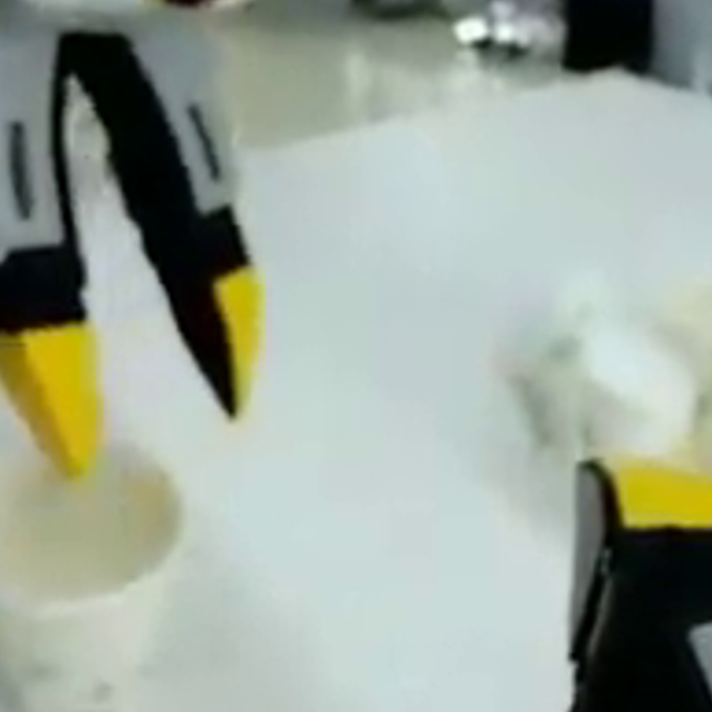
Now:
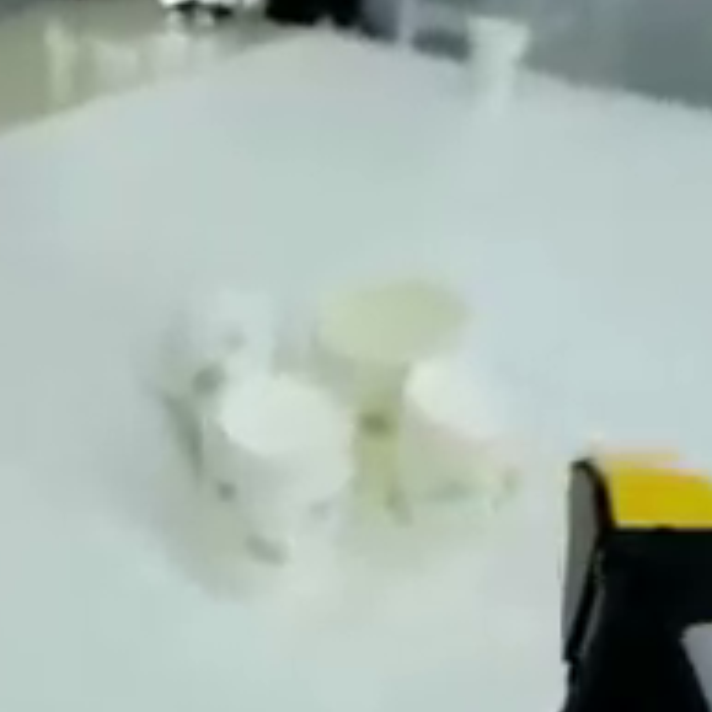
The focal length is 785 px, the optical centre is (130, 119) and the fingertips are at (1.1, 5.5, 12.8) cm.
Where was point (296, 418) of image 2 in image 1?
[656, 373]
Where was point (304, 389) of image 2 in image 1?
[660, 353]
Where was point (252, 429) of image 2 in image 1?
[619, 375]
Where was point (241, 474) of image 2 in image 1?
[594, 424]
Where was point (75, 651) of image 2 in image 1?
[426, 575]
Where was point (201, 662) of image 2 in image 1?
[533, 594]
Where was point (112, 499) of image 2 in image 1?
[458, 458]
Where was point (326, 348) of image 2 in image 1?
[671, 330]
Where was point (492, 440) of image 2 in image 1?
out of view
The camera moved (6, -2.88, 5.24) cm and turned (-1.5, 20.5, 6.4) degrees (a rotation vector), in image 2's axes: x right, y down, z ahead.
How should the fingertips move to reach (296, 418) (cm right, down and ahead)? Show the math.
In image 1: (656, 373)
Lens distortion: too large to triangulate
Estimated depth ~ 26.7 cm
Right of the camera ~ 6.1 cm
Down from the camera ~ 10.9 cm
From the fingertips = (right, down, depth) - fingertips = (6.1, 10.9, 26.7) - (1.1, 5.5, 12.8) = (5.0, 5.4, 13.9) cm
Would the fingertips close on that exact spot? no
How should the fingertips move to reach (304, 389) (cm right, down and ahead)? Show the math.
In image 1: (660, 353)
Lens distortion: too large to triangulate
Estimated depth ~ 28.4 cm
Right of the camera ~ 6.7 cm
Down from the camera ~ 10.4 cm
From the fingertips = (right, down, depth) - fingertips = (6.7, 10.4, 28.4) - (1.1, 5.5, 12.8) = (5.6, 4.9, 15.6) cm
Would the fingertips close on that exact spot? no
